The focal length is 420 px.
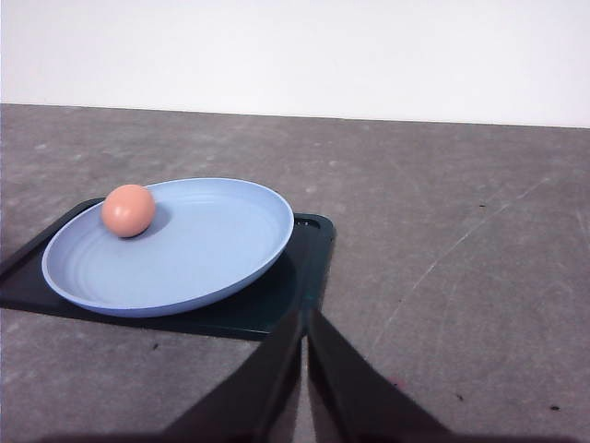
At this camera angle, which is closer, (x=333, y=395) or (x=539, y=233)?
(x=333, y=395)

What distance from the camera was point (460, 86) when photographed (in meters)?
0.662

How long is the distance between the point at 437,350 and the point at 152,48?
67.1 centimetres

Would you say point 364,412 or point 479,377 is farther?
point 479,377

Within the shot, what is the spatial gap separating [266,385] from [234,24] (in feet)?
2.269

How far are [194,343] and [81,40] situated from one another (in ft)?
2.193

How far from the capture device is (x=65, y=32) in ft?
2.371

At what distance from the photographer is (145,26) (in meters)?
0.695

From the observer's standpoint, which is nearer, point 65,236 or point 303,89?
point 65,236

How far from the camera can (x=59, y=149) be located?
59.8cm

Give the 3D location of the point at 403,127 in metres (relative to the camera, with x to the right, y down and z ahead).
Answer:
(0.162, -0.150, 0.675)

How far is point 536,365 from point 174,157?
0.480m

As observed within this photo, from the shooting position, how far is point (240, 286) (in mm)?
290

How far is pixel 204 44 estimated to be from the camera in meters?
0.694

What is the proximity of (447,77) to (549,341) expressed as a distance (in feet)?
1.598

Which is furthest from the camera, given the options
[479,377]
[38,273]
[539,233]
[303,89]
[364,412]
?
[303,89]

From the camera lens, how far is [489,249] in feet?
1.240

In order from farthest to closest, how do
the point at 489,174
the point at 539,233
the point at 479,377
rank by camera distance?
1. the point at 489,174
2. the point at 539,233
3. the point at 479,377

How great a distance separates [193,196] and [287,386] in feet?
1.208

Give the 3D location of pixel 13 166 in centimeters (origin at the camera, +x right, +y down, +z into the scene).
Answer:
(-37.7, -7.0, 54.4)

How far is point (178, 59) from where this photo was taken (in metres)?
0.715

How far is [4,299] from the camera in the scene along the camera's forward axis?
1.028ft

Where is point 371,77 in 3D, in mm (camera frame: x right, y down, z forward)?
(112, -231, 677)
